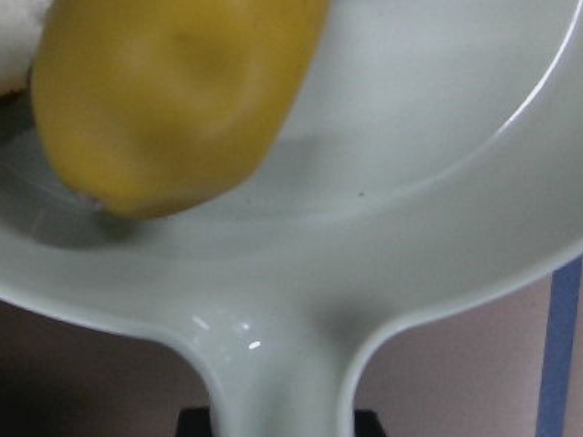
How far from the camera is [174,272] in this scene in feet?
0.56

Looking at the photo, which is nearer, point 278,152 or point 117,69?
point 117,69

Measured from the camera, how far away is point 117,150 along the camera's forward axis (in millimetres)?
148

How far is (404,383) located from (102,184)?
0.443 feet

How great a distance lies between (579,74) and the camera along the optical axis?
0.20m

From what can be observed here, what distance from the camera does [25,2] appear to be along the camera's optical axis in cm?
16.6

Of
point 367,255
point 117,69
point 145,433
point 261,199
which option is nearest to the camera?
point 117,69

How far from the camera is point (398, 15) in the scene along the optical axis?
0.20m

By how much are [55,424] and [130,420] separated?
24 millimetres

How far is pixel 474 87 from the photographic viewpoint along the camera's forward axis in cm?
20.0

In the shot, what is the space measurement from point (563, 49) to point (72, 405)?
7.27 inches

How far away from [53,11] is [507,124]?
0.13 meters

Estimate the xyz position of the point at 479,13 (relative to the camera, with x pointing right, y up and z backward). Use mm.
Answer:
(53, 59, -200)

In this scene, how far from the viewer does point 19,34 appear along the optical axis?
0.17 metres

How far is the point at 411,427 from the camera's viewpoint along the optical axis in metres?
0.24

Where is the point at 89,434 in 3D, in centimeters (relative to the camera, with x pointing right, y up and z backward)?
(-6.7, -7.2, -22.2)

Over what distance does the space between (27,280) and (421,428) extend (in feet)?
0.50

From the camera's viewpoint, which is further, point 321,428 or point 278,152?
point 278,152

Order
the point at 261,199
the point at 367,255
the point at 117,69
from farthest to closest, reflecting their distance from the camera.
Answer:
the point at 261,199
the point at 367,255
the point at 117,69

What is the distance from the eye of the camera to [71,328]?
0.703 feet

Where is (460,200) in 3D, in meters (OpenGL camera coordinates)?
(0.045, 0.005, -0.187)

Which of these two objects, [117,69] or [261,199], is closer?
[117,69]

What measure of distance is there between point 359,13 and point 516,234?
0.08 meters
